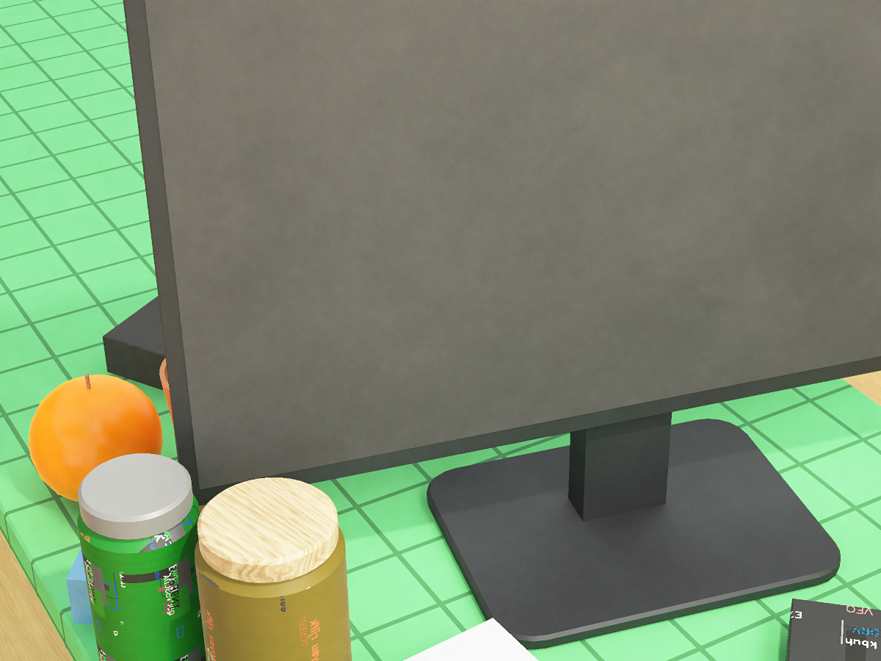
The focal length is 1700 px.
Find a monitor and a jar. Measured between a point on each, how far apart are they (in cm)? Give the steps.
Monitor: at (520, 271), depth ≈ 92.3 cm
Jar: at (142, 559), depth ≈ 87.0 cm
Offset across the image ≈ 24.6 cm
Depth offset = 92.3 - 87.0 = 5.3 cm
Total distance = √(offset across the image² + depth offset²) = √(24.6² + 5.3²) = 25.2 cm
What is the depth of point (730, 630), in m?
0.973
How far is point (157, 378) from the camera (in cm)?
118.7
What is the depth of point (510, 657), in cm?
90.3
